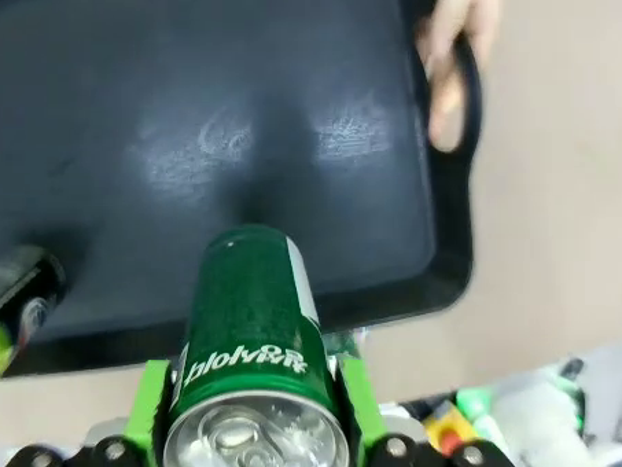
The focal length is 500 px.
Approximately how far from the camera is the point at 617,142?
51.8cm

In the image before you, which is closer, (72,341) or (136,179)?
(136,179)

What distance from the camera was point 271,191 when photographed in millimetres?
332

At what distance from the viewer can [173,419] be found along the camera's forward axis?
11.4 centimetres

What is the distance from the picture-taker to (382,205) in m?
0.341

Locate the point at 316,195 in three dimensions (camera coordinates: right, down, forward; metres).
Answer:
(0.004, -0.025, 0.335)

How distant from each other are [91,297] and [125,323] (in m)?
0.032

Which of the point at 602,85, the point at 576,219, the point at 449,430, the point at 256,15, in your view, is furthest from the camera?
the point at 449,430

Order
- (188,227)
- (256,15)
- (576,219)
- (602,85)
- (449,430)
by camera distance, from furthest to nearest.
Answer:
(449,430)
(576,219)
(602,85)
(188,227)
(256,15)

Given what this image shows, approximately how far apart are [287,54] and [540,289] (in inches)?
16.99

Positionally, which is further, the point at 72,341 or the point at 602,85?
the point at 602,85

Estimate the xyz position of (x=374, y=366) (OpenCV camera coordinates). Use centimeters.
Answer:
(7.7, 15.7, 58.1)

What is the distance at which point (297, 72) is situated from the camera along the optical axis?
31.4cm

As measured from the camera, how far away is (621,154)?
52.3 cm

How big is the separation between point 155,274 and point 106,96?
128mm

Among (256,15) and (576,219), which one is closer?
(256,15)

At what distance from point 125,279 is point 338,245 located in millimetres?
153

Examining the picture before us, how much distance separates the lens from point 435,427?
0.719 metres

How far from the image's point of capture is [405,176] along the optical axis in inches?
13.27

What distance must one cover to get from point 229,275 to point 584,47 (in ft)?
1.666

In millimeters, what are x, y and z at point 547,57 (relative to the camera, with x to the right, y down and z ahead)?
(261, -190, 484)

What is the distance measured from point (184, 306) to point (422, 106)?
0.216 m

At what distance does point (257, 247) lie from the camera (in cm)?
20.4
